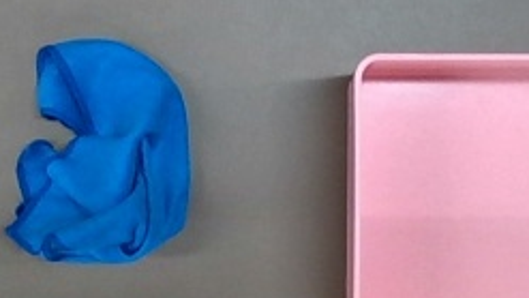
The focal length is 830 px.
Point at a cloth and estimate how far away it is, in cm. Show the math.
Location: (106, 198)
Endpoints: (91, 260), (125, 46)
Apparent size = sqrt((125 - 91)^2 + (260 - 46)^2) = 217 px
True size ≈ 15.1 cm
Depth = focal length * true size / apparent size = 830 * 15.1 / 217 = 57.8 cm
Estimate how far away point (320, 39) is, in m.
0.59
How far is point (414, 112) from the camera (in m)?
0.59
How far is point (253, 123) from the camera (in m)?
0.60
